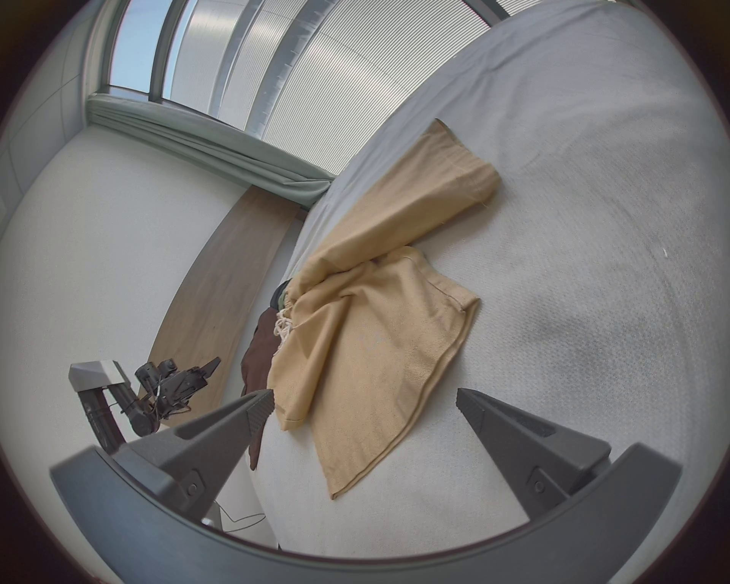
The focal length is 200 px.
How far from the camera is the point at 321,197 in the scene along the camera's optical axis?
3.884ft

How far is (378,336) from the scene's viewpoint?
0.620ft

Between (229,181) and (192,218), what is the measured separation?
393 mm

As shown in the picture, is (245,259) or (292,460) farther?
(245,259)

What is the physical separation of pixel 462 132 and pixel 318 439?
0.428m

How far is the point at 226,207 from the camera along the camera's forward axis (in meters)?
1.045

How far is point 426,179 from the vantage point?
203 millimetres

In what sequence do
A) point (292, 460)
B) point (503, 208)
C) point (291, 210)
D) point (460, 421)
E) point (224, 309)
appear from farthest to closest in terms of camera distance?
1. point (291, 210)
2. point (224, 309)
3. point (292, 460)
4. point (503, 208)
5. point (460, 421)

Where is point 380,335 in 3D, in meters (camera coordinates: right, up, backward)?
(0.016, -0.041, -0.188)

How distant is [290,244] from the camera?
1202mm

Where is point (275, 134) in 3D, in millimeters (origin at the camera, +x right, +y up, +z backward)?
(-544, 969, -945)

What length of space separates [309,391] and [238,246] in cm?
108.8

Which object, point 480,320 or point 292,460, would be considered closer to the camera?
point 480,320

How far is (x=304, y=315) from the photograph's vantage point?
0.283 m

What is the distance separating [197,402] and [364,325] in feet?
3.173

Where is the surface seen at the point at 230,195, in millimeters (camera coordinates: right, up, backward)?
(-888, 642, -1078)

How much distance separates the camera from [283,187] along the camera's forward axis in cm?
110.4

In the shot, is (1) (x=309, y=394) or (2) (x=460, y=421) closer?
(2) (x=460, y=421)

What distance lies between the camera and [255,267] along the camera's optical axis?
102.8 centimetres

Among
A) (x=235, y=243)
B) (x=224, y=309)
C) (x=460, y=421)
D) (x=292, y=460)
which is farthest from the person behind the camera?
(x=235, y=243)

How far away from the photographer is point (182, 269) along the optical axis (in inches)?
31.78

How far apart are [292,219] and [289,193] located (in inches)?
7.16

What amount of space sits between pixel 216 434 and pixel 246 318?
3.365 ft
